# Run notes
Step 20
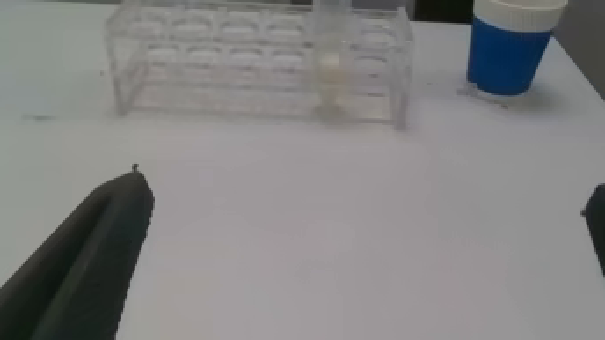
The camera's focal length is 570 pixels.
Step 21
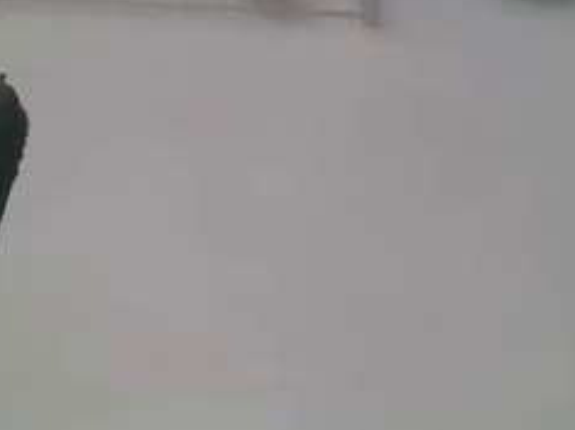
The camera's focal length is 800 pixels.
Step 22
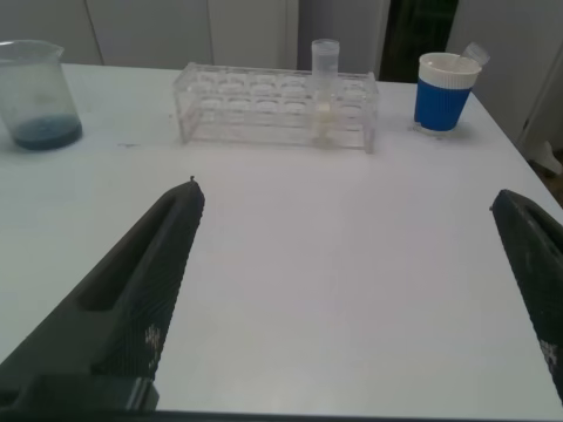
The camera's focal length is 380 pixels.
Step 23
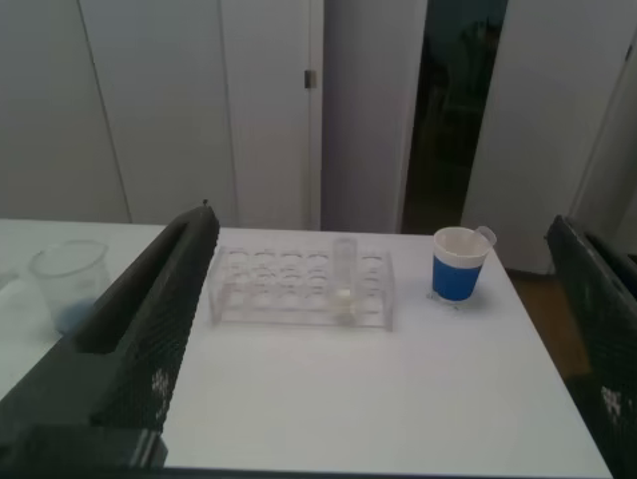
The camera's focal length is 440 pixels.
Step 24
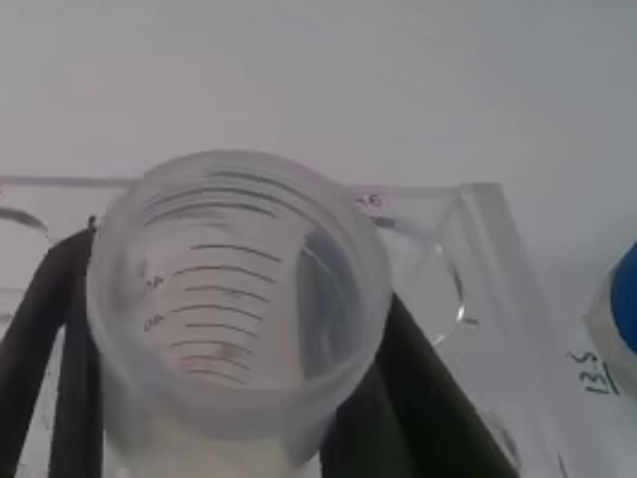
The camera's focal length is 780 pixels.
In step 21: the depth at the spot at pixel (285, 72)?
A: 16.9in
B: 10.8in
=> A
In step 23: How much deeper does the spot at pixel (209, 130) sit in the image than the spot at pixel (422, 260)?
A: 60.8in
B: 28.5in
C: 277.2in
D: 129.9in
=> B
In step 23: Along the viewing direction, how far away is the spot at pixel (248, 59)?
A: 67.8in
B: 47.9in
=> B
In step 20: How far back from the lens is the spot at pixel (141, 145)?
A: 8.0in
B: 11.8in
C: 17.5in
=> C
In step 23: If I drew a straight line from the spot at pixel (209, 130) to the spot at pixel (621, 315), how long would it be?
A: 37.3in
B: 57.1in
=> B
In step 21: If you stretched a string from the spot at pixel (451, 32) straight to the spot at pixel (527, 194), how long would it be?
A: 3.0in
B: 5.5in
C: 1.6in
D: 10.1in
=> B
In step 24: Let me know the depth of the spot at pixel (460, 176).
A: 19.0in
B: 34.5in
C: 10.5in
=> C
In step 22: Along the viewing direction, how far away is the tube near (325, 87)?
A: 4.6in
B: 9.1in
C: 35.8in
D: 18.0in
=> D
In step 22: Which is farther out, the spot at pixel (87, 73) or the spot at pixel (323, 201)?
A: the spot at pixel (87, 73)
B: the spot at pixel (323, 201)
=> A
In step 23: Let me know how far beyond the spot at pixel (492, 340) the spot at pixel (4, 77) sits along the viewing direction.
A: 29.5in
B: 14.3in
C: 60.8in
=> A
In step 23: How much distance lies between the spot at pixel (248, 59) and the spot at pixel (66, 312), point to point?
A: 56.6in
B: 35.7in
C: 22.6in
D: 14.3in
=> B
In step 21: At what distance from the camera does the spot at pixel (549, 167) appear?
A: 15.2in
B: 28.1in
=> A
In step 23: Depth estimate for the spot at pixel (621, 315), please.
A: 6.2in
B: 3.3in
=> B
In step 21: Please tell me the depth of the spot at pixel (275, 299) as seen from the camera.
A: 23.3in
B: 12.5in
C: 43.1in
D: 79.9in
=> B
